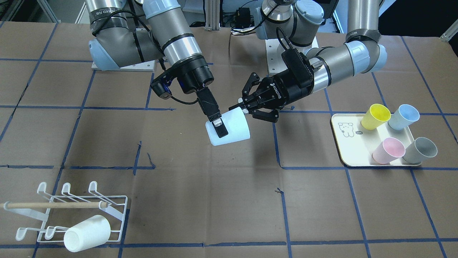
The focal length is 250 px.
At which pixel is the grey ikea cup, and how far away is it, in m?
(419, 151), 0.855 m
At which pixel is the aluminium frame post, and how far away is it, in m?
(212, 6), 1.085 m
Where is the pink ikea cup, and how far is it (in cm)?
(390, 149), 88.0 cm
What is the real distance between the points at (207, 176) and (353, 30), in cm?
60.5
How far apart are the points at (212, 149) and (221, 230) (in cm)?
27.4
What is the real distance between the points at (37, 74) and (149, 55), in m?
0.726
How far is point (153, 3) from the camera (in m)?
0.510
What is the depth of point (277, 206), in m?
0.798
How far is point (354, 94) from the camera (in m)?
1.044
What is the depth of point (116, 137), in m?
0.898
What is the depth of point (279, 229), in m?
0.766
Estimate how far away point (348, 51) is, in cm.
54.8
